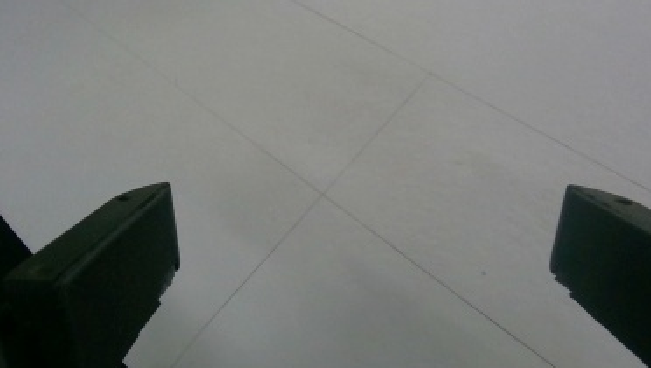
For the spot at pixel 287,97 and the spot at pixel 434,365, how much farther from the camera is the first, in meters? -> 0.061
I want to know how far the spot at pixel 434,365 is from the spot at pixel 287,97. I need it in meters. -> 0.148
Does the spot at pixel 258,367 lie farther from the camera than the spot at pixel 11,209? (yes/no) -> no
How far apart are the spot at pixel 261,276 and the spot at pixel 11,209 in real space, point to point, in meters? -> 0.137
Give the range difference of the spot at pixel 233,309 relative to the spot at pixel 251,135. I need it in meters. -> -0.036
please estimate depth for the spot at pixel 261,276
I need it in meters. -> 0.170
